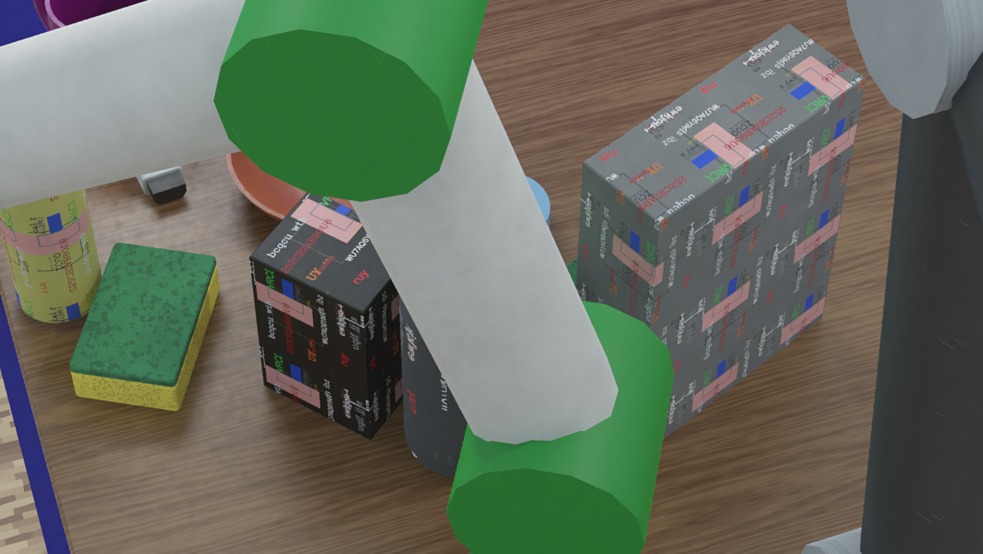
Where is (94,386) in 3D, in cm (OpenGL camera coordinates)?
(-23.5, -6.5, -137.1)

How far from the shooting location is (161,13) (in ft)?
3.186

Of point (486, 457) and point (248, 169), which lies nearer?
point (486, 457)

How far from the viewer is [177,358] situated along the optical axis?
4.480ft

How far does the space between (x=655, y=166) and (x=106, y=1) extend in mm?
471

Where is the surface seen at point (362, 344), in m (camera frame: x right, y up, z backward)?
(-0.072, -0.037, -1.296)

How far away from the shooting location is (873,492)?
102.8 cm

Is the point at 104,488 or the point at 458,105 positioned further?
the point at 104,488

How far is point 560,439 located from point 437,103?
237 millimetres

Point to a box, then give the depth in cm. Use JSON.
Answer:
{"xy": [328, 316], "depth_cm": 129.6}

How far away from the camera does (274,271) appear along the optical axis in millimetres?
1294

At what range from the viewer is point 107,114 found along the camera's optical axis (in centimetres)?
98.7

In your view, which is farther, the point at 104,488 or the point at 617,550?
the point at 104,488

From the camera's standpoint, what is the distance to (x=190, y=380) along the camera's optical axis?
1.393 meters

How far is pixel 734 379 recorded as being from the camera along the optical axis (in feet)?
4.550

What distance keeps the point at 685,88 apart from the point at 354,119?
26.70 inches

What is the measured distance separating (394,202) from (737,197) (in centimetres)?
33.1

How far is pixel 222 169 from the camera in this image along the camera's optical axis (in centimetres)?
150.3
